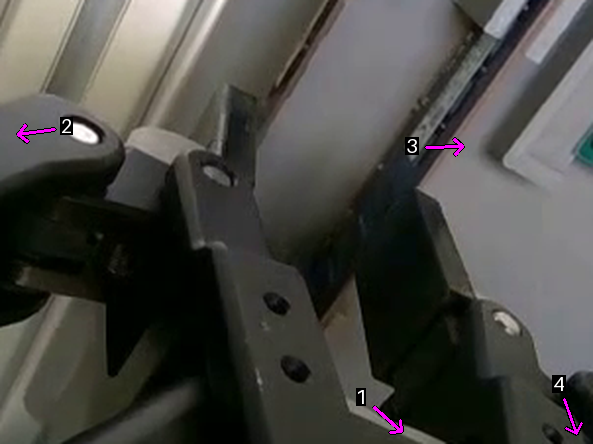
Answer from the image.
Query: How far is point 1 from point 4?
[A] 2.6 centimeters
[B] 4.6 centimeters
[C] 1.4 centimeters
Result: A
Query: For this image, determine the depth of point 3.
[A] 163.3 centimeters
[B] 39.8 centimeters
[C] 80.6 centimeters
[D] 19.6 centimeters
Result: D
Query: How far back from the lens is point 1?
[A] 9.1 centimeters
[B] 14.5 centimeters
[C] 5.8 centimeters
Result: A
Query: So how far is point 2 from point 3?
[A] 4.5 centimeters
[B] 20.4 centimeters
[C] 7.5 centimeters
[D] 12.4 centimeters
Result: D
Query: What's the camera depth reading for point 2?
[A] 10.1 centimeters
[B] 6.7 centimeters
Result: A
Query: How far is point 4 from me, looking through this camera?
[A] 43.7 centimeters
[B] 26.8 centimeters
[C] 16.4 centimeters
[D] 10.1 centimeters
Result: D
